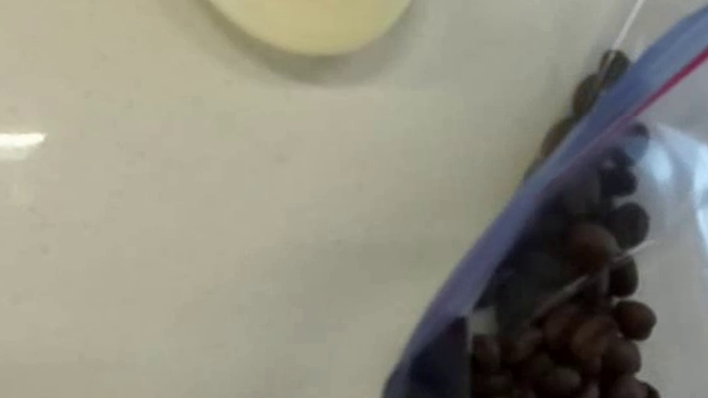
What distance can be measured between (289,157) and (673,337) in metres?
0.10

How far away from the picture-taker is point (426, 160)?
0.19m

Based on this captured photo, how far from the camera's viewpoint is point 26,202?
180 mm

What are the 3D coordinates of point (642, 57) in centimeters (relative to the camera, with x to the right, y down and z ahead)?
(6.2, -3.1, 19.9)

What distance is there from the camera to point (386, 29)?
18.8 centimetres

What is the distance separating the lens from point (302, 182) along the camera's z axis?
0.19m

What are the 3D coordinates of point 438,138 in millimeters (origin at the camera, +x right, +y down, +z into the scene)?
(17, -12, 193)

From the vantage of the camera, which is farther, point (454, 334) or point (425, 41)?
point (425, 41)

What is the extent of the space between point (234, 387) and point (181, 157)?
0.151ft

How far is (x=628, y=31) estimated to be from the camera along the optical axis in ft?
0.65

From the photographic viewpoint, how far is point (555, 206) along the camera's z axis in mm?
198

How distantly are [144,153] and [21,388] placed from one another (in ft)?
0.16

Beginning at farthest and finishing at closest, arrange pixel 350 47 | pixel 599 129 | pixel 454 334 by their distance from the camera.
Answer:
pixel 599 129, pixel 350 47, pixel 454 334

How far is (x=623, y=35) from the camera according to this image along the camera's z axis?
198mm

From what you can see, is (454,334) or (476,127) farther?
(476,127)

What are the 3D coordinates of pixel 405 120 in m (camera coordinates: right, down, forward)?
(0.011, -0.016, 0.192)

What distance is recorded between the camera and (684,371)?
0.22 meters

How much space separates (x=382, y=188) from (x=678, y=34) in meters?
0.07

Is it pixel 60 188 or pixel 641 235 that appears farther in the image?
pixel 641 235

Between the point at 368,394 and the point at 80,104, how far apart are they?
78 mm

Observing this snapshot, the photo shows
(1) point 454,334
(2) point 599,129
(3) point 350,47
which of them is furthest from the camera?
(2) point 599,129

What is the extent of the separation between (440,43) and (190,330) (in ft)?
0.24

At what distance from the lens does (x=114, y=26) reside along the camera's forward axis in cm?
17.9
